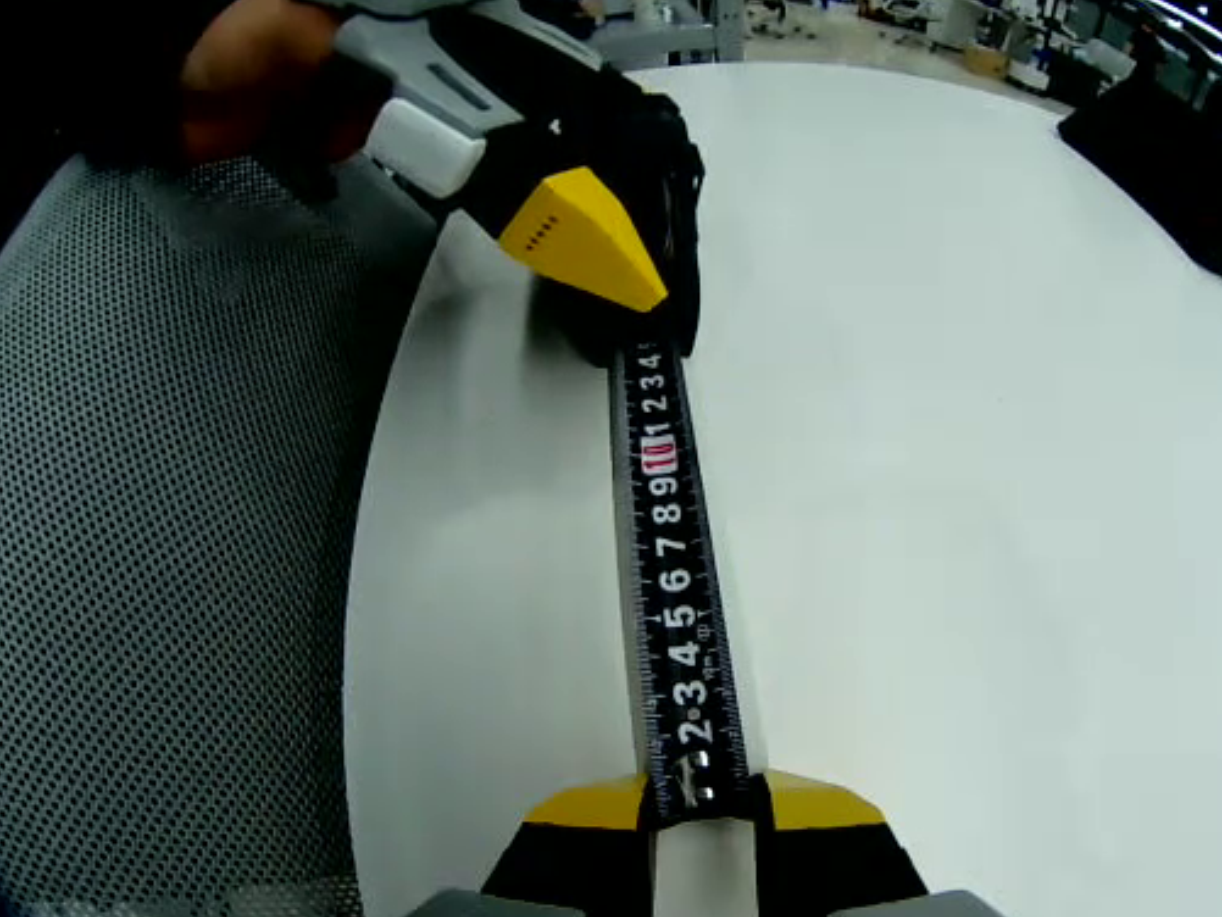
Prompt: How far is the black tape measure from me, looking through this camera in centimeters?
Response: around 11.8 cm

Prompt: Find the true width of the black tape measure. Answer in centimeters.
Response: around 2.4 cm

